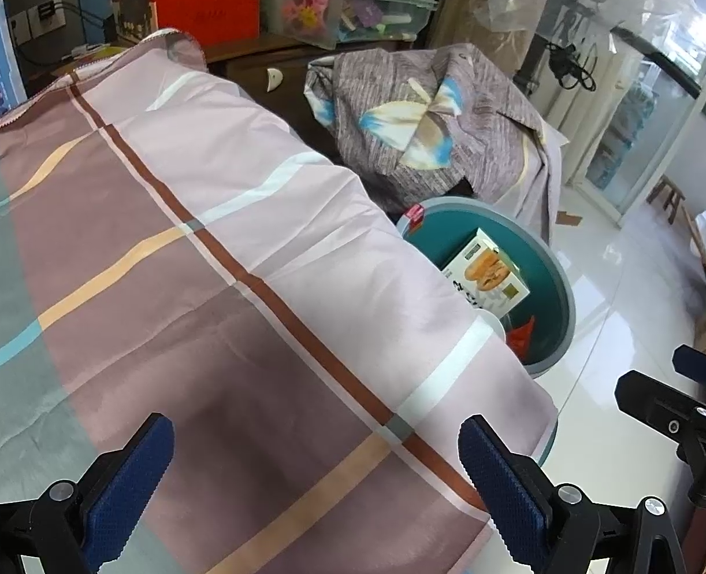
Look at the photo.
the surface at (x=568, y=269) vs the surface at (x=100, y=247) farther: the surface at (x=568, y=269)
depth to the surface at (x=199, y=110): 0.296 meters
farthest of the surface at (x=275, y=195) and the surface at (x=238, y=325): the surface at (x=275, y=195)
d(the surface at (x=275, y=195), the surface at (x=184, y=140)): 0.117 meters
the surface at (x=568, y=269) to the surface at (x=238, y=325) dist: 1.227 meters
